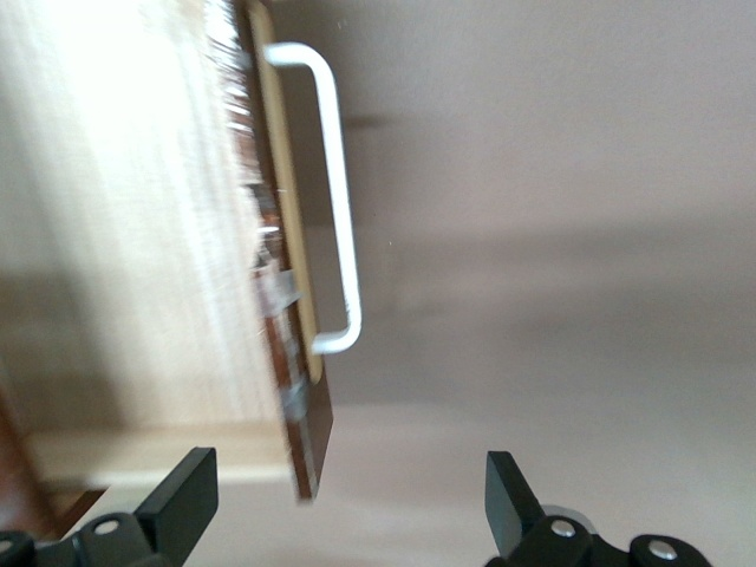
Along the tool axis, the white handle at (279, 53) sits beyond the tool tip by 7.5 centimetres.
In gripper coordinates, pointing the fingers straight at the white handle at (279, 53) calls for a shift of 4.0 centimetres to the left and 17.2 centimetres up.
